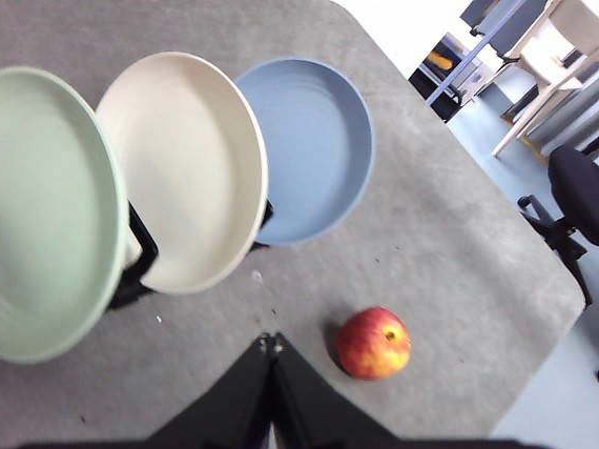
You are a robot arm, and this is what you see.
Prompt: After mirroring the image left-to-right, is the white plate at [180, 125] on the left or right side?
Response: Right

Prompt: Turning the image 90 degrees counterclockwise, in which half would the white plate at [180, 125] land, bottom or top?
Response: Bottom

